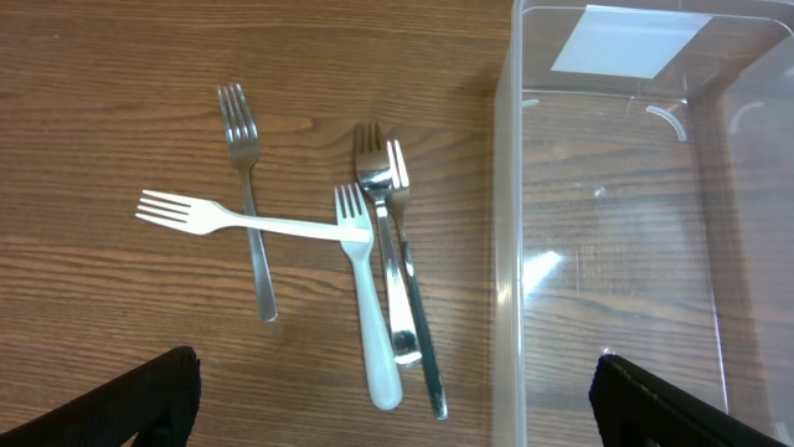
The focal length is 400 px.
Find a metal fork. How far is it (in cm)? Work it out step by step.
Position in the image: (374, 169)
Edges: (366, 126), (406, 367)
Size in the image = sqrt((406 - 366)**2 + (367 - 126)**2) = 244 px
Real size ~ 18.7 cm
Distance = focal length * real size / size in the image = 400 * 18.7 / 244 = 30.7 cm
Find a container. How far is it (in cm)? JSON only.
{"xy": [643, 128], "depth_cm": 32.7}
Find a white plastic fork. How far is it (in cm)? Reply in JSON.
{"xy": [196, 216], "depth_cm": 30.5}
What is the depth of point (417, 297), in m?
0.293
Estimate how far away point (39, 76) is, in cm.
33.9
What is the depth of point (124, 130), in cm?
32.7
